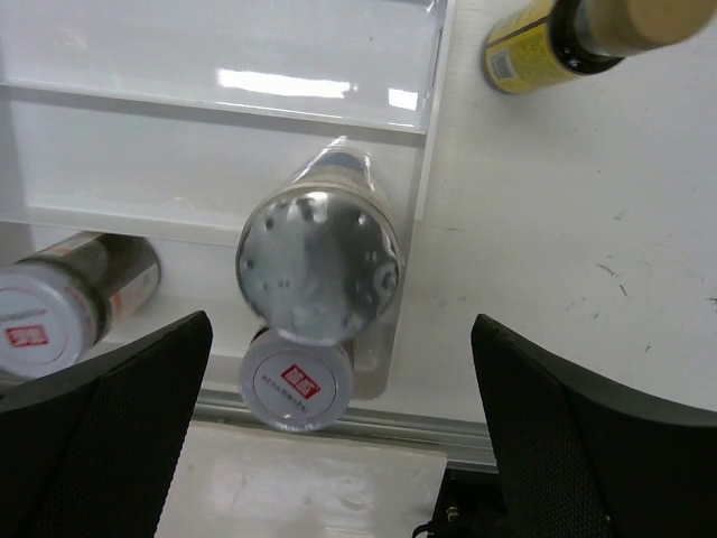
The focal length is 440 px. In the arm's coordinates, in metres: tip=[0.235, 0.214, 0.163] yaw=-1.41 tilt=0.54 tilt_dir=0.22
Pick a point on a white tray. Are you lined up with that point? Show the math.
White tray: pixel (155, 117)
Going straight down, the gripper lands at: (341, 316)
Gap right in the picture ≈ -0.129 m
Gap up in the picture ≈ 0.066 m
Picture right, in the arm's axes = (cos(yaw), sin(yaw)) = (cos(-1.41), sin(-1.41)) = (0.160, -0.987)
Picture up, in the arm's axes = (-sin(yaw), cos(yaw)) = (0.987, 0.160)
Move = gap right × picture right + gap up × picture up = -0.129 × (0.160, -0.987) + 0.066 × (0.987, 0.160) = (0.045, 0.138) m
New position = tip + move = (0.235, 0.214) + (0.045, 0.138) = (0.280, 0.352) m
Distance to move = √(0.045² + 0.138²) = 0.145 m
Lined up (within 0.02 m)? 0.145 ≥ 0.02, so no
